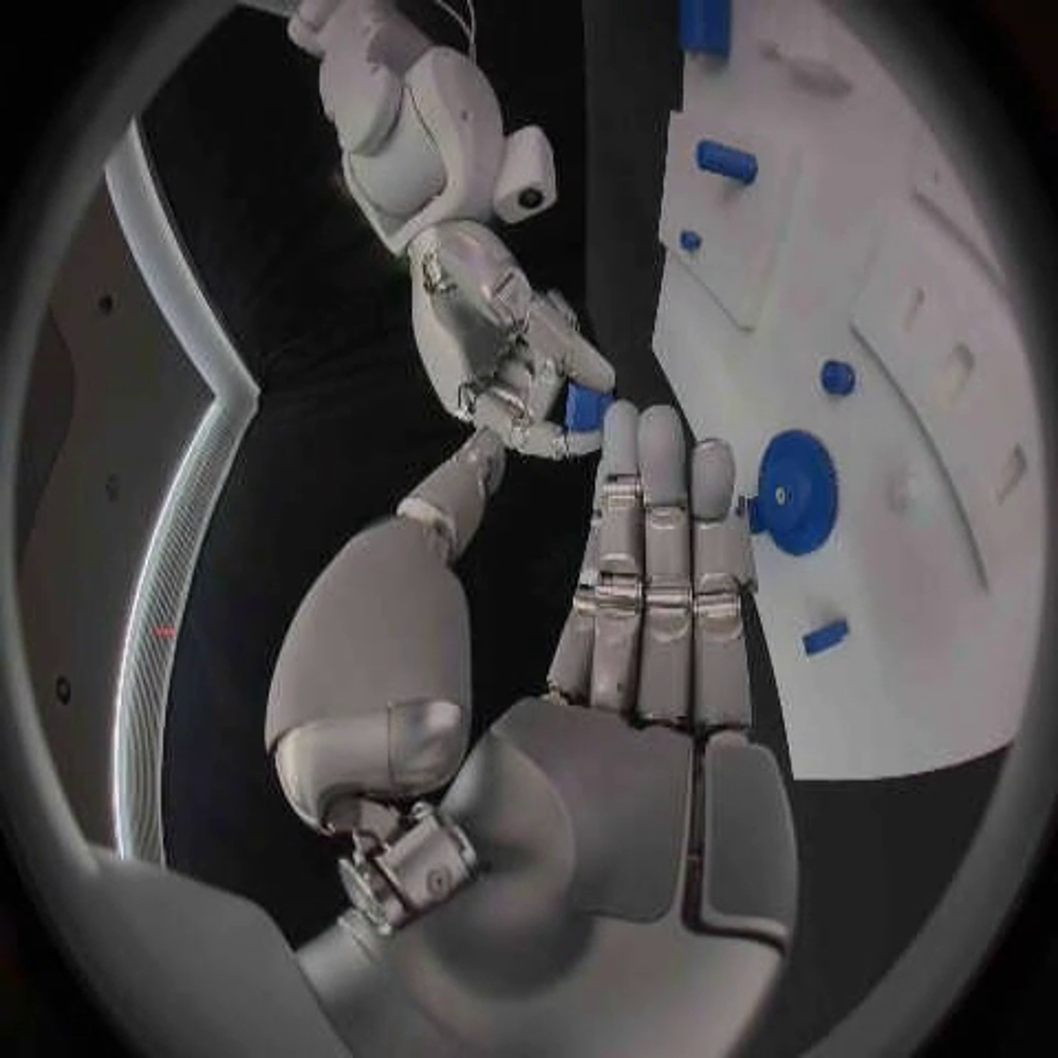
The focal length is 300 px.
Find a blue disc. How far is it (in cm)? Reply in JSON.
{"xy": [799, 483], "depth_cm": 12.5}
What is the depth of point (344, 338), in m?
1.299
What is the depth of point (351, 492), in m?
0.886
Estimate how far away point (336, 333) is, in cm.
125.6
